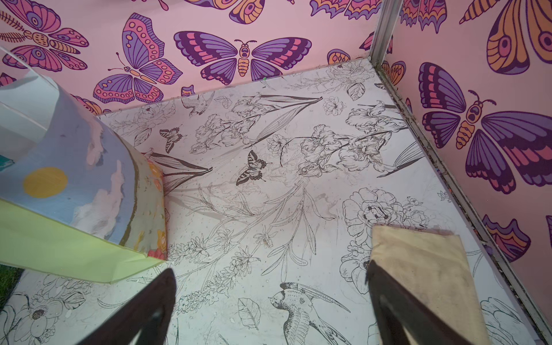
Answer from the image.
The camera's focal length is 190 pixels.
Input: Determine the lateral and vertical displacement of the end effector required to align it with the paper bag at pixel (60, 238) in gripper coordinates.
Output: Left 9.9 inches, down 3.3 inches
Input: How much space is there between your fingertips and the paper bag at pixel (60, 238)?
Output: Approximately 11.3 inches
